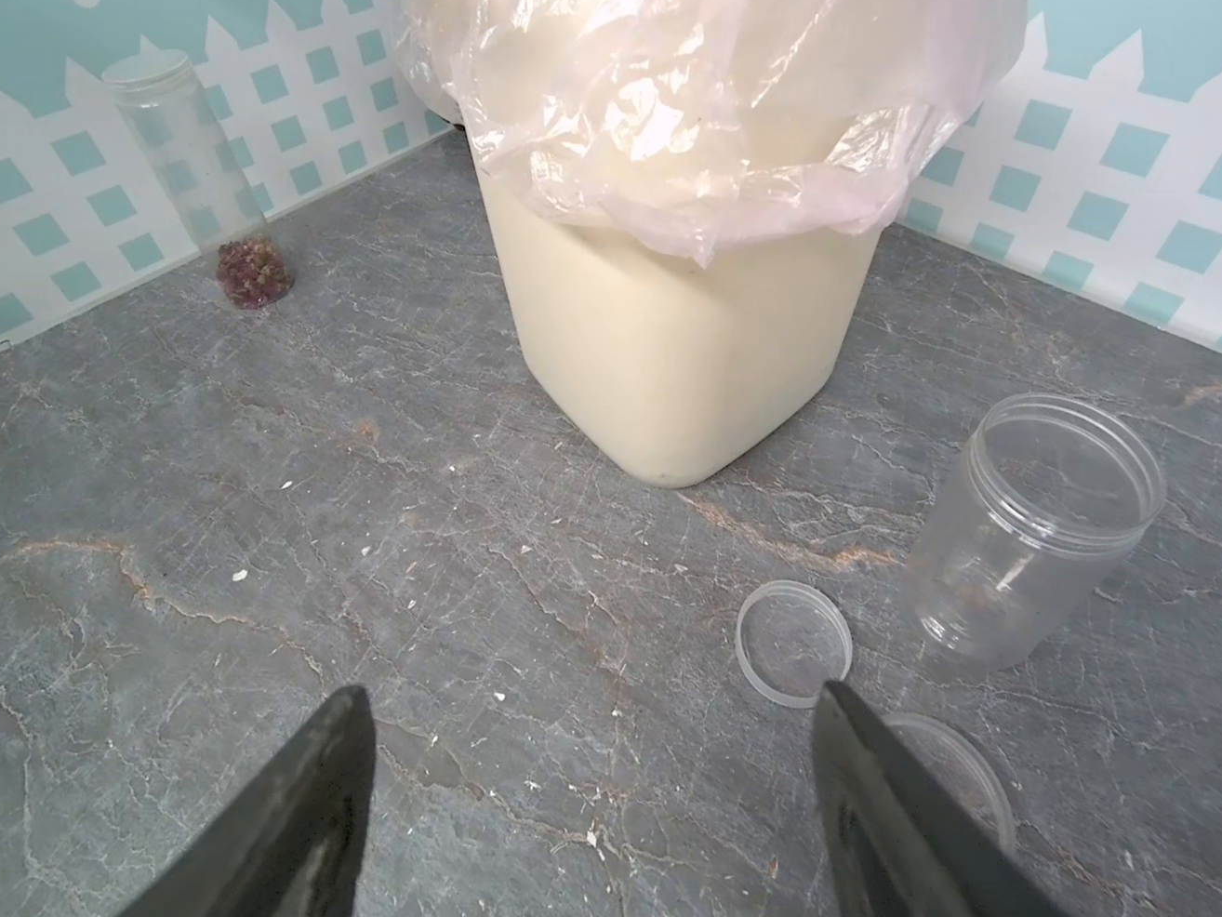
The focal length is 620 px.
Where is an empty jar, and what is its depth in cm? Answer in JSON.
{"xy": [1031, 543], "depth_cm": 23.5}
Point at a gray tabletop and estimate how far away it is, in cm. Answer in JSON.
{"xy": [297, 515], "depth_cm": 39.1}
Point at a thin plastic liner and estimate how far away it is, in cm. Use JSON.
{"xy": [732, 50], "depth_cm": 17.4}
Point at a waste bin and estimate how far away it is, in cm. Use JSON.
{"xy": [683, 323], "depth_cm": 27.9}
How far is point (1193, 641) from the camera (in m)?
0.31
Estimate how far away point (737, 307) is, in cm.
28.1
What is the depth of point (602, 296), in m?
0.29
